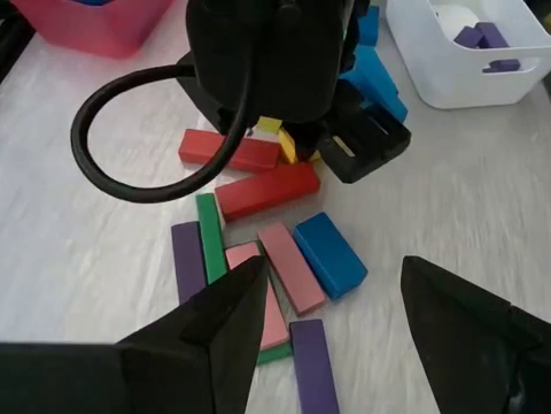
**Work out how far the spot at [144, 217] is from the camera's viewpoint. Measure in centimeters. Leave out the unit.**
32.4

**Depth reading at the purple block at [313, 362]? Measure in centimeters. Leave out the unit.**
25.7

**camera to the pink block at [290, 267] distance pls
Measure in centimeters. Leave out the unit.**
29.0

**From where this photo was taken, how far away is the blue block at [328, 253]? Measure in centimeters. Leave out the unit.**
28.5

**Is the spot at [185, 114] at a shallower depth than the spot at [494, 248]?**
Nope

**Figure out whether the green block at [212, 237] or the spot at [142, 155] is nearer the camera.**
green block at [212, 237]

**Give me the range from the camera to the red blocks at [266, 191]. Measure in centimeters. Leave out the unit.**
32.3

